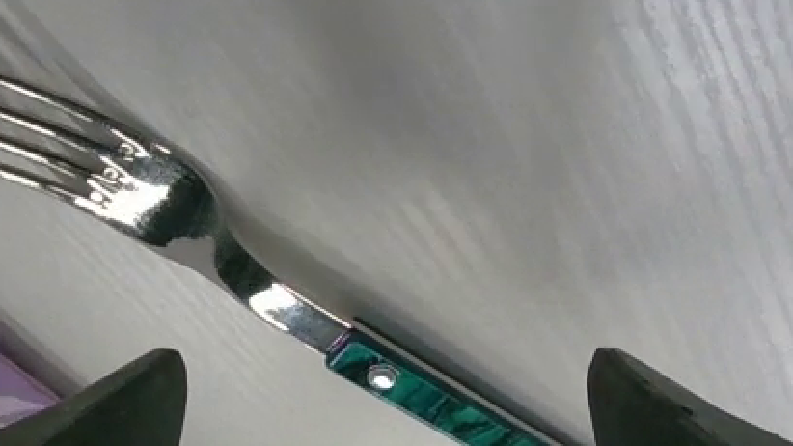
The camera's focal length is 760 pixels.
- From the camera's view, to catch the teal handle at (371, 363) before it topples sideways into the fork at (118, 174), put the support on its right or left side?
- left
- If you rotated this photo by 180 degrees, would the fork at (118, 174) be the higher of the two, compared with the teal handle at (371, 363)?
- no
